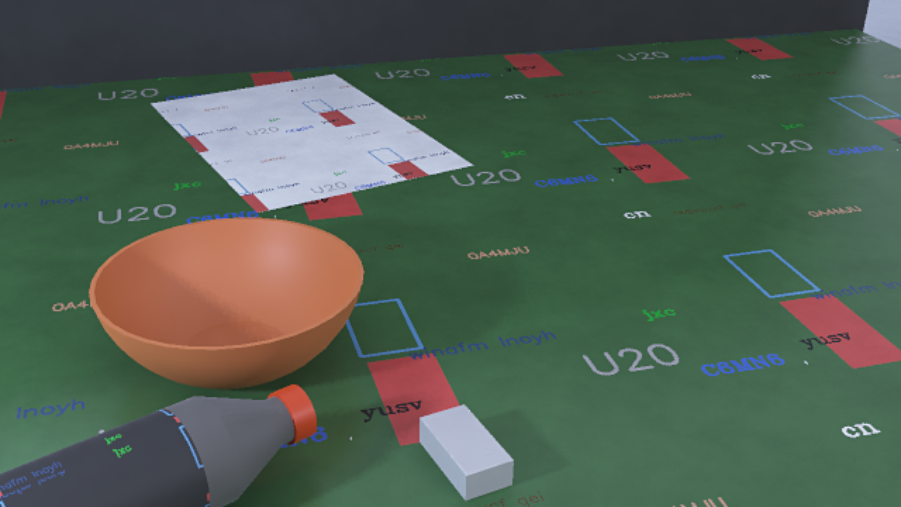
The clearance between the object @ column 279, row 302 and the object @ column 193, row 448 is 2.2 centimetres.
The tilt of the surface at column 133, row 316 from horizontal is 53°.
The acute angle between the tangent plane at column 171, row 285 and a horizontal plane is 54°.
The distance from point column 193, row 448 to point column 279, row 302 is 21.1 centimetres.
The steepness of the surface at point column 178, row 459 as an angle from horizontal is 46°.
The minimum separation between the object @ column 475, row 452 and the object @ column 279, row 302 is 7.5 centimetres.
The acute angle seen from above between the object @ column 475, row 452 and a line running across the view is 62°.
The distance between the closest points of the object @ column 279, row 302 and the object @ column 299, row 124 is 13.8 centimetres.
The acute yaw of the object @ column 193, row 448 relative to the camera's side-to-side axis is 40°.
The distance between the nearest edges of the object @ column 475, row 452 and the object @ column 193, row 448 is 6.0 centimetres.
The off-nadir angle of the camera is 62°.
